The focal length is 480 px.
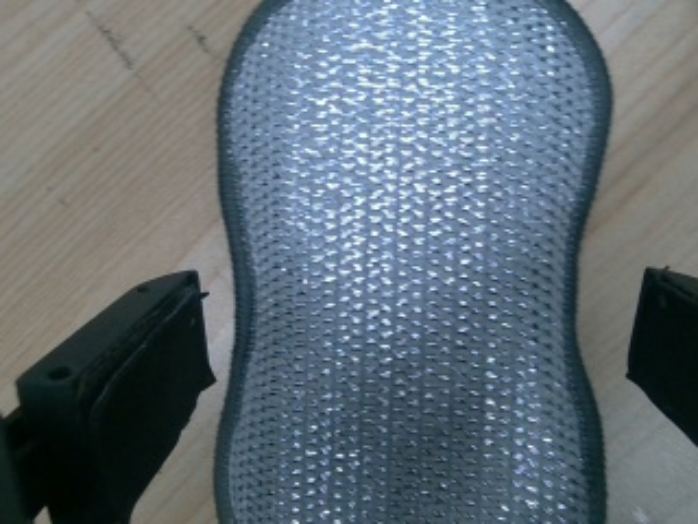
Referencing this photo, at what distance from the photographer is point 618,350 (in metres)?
0.123

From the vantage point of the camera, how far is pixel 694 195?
120 mm

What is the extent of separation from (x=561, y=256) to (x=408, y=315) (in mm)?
41

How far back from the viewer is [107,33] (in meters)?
0.145

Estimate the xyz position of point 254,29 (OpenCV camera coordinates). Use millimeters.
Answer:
(-25, -61, 125)

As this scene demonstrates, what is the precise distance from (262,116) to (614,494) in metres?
0.138

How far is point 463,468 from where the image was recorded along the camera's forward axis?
117 millimetres

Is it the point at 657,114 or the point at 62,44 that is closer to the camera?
the point at 657,114

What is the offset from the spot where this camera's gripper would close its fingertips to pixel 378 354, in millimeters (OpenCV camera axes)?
(-6, 16, 7)

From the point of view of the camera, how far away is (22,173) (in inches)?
5.86

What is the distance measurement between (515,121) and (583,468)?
0.088 m

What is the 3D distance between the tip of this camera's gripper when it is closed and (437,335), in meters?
0.015

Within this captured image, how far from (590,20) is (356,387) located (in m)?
0.115

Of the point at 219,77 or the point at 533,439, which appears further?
the point at 219,77

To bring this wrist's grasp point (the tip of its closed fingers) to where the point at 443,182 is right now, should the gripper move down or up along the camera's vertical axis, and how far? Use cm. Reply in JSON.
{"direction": "up", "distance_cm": 2.8}

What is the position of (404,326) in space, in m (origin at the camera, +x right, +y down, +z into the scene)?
(0.014, 0.016, 0.119)

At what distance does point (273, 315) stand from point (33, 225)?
0.278 feet

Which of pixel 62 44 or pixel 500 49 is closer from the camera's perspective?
pixel 500 49

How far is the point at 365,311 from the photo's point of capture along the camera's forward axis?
120 millimetres

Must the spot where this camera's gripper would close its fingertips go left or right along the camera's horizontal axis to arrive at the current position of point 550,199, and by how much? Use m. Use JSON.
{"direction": "right", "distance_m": 0.037}

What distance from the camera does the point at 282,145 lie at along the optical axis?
124mm

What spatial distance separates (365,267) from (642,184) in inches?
3.02

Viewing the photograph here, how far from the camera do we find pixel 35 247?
14.8 centimetres

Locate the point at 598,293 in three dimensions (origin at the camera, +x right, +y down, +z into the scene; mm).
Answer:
(67, 8, 124)

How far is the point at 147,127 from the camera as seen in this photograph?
143mm
